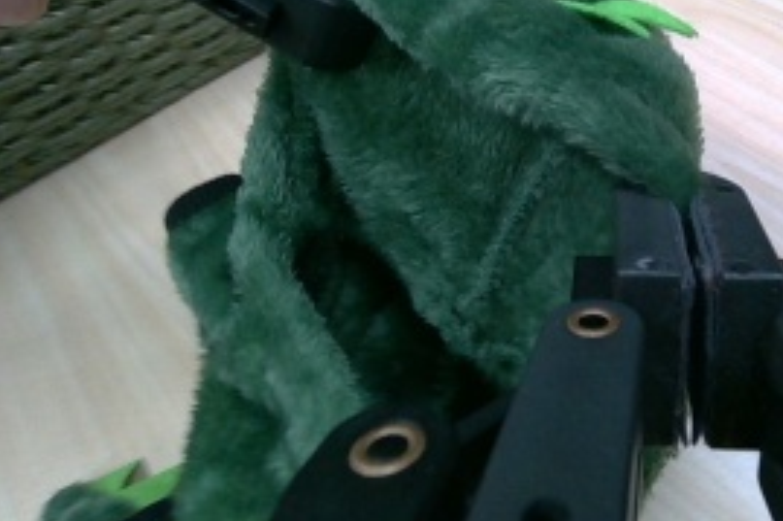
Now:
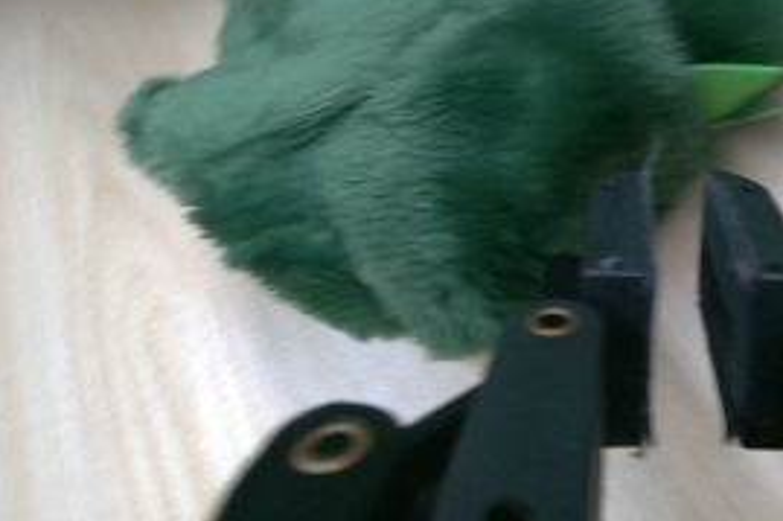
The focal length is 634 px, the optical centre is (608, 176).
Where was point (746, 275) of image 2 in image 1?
on the gripper
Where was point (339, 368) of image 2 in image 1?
out of view
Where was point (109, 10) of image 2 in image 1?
out of view
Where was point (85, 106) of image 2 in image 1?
out of view
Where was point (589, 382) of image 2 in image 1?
on the gripper
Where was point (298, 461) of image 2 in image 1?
on the gripper
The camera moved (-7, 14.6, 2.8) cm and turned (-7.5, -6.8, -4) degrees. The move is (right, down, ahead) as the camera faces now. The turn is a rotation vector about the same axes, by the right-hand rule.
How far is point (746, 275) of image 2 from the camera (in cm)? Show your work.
Same point in image 1: it moves with the camera, so can't triangulate
Depth by eye ≈ 7.4 cm
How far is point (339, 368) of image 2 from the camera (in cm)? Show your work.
Same point in image 1: out of view, so can't triangulate
Depth by eye ≈ 14.6 cm
